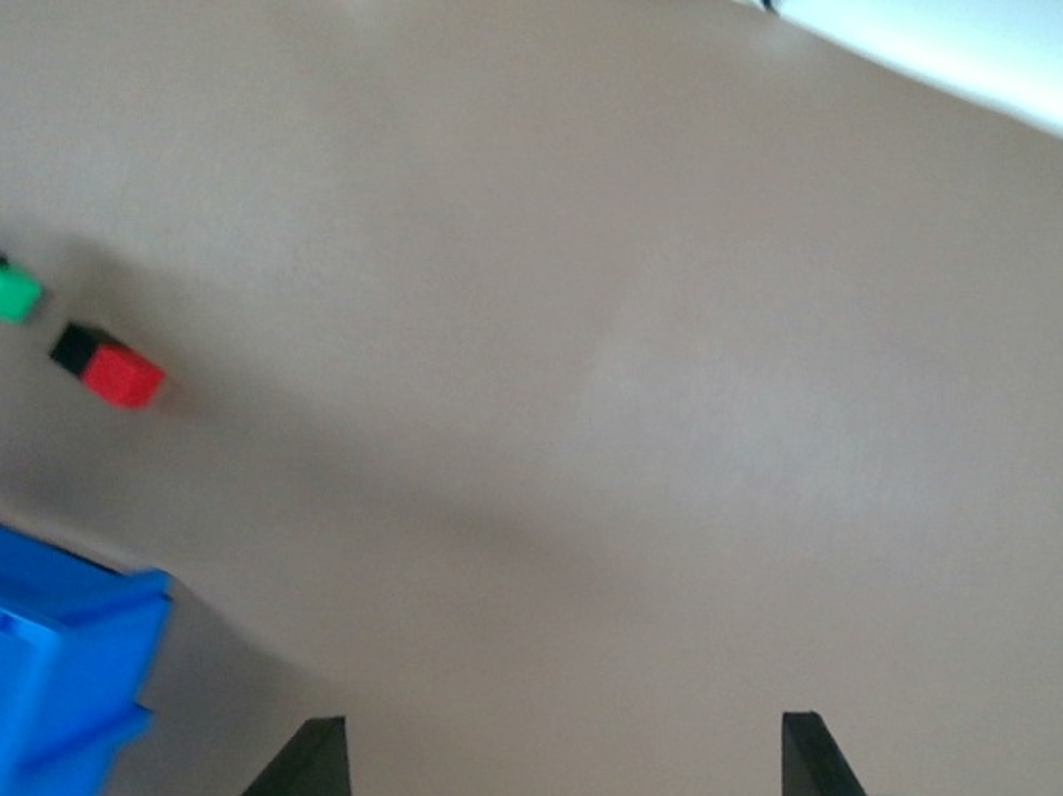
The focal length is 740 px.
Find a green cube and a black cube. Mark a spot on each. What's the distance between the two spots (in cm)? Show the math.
Green cube: pixel (16, 292), depth ≈ 59.4 cm
Black cube: pixel (79, 349), depth ≈ 57.6 cm
Offset in the image plane ≈ 8.1 cm
Depth offset = 59.4 - 57.6 = 1.8 cm
Straight-line distance = √(offset in the image plane² + depth offset²) = √(8.1² + 1.8²) = 8.3 cm
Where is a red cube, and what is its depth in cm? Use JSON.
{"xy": [126, 376], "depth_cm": 56.4}
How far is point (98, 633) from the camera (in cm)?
52.4
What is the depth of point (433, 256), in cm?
59.3
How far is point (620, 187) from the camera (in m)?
0.58
